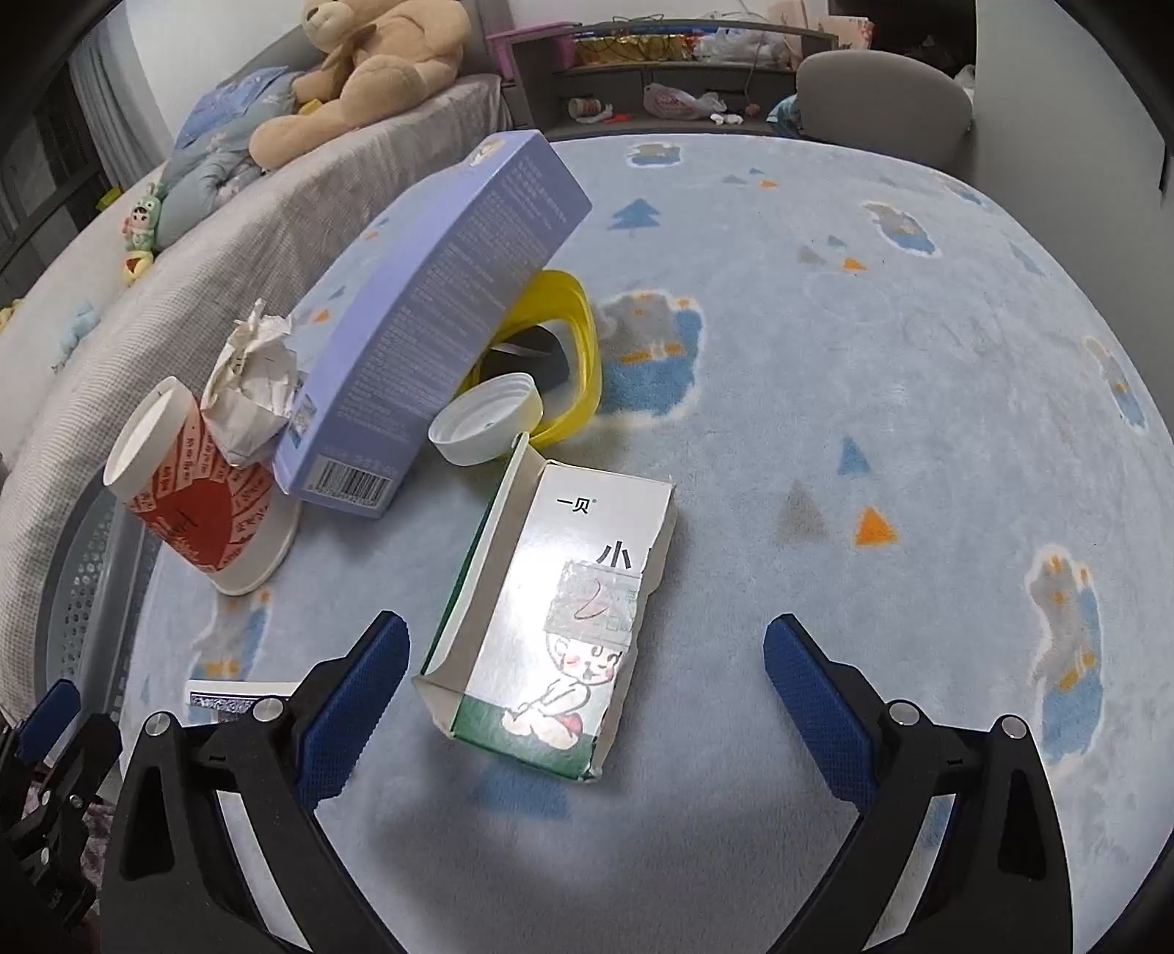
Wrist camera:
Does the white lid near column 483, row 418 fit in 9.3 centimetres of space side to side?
Yes.
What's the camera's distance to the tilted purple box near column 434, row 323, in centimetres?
Approximately 13.6 centimetres.
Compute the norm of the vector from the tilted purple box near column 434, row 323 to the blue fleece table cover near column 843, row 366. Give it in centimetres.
approx 16.3 centimetres
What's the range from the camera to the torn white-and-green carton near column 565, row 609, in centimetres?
Depth: 10.6 centimetres.
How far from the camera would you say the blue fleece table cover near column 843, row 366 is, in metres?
Close to 0.165 metres.
